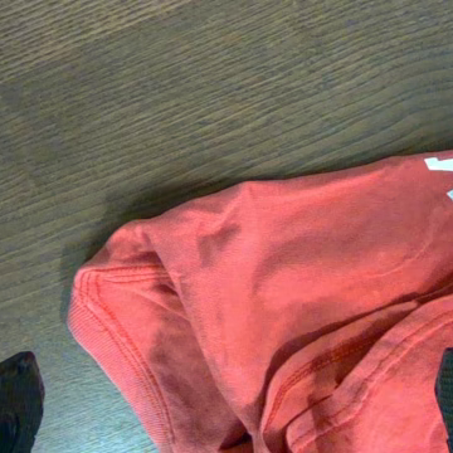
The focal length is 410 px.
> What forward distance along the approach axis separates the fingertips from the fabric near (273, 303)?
Approximately 97 mm
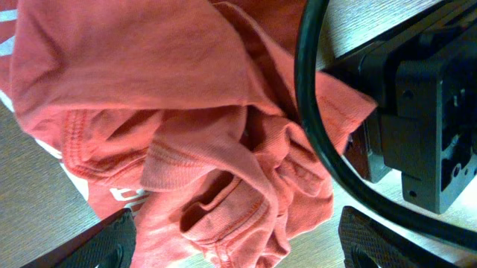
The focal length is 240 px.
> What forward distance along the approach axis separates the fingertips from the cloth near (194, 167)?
Approximately 49 mm
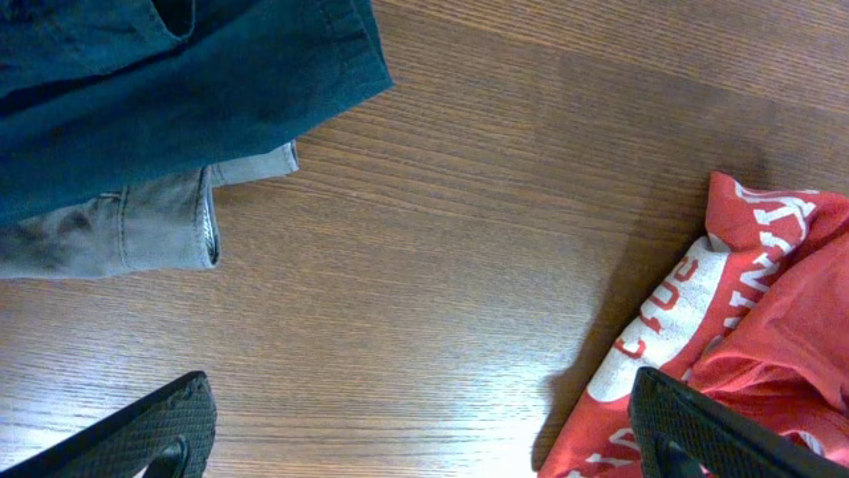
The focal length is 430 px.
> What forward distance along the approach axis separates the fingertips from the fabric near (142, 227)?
Approximately 98 mm
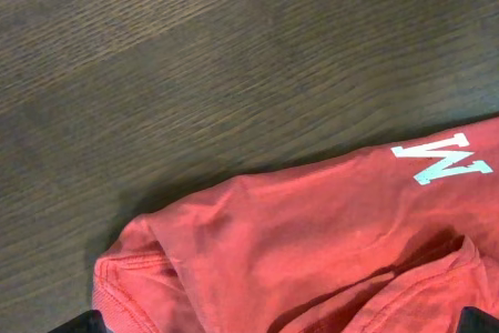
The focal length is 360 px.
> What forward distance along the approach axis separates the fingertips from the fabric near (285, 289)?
Approximately 94 mm
